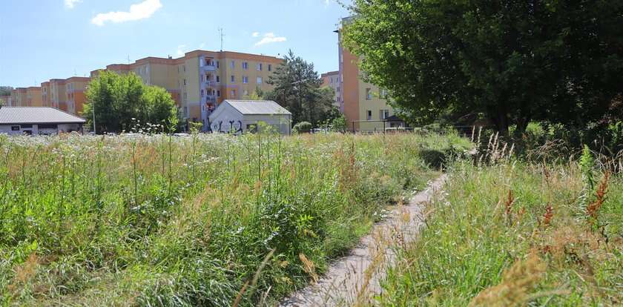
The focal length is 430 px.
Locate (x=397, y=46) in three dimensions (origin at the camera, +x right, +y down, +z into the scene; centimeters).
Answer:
(282, -350, 1393)

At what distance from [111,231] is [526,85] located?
11.9m

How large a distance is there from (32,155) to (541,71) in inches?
474

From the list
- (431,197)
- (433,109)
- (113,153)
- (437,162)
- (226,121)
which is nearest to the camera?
(431,197)

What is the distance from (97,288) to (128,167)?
275cm

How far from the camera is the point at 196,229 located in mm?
3889

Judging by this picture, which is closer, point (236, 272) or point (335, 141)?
point (236, 272)

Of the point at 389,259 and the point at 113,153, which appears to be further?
the point at 113,153

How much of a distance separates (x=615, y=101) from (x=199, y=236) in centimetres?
1185

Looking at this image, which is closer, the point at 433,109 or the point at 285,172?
the point at 285,172

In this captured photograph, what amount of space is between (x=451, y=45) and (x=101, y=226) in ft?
40.1

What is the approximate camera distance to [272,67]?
78250 mm

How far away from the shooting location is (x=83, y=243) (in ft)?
12.1

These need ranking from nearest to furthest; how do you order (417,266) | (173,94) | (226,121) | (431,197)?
1. (417,266)
2. (431,197)
3. (226,121)
4. (173,94)

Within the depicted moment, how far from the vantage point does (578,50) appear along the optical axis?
12.6 m

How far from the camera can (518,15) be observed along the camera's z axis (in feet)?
40.3

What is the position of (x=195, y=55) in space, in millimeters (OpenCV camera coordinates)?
(-19177, -16237, 70562)

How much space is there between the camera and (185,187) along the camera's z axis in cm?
498

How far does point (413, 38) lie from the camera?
13.8 meters

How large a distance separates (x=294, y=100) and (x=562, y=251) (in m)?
55.4

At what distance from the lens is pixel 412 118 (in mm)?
16922

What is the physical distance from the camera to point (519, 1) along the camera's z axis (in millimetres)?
12711

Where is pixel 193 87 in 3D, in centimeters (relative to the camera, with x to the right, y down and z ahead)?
(-1982, -1107, 7200)
